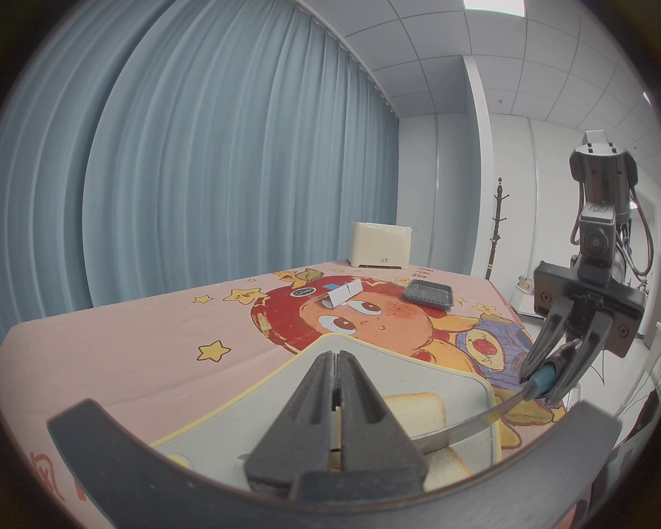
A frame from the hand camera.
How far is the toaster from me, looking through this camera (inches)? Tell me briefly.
24.4 inches, roughly.
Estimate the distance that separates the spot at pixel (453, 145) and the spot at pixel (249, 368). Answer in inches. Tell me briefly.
It comes to 129.6 inches.
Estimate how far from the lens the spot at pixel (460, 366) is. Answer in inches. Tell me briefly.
Approximately 6.1 inches.
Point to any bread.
(418, 414)
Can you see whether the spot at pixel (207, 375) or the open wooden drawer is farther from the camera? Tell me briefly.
I can't see the open wooden drawer here.
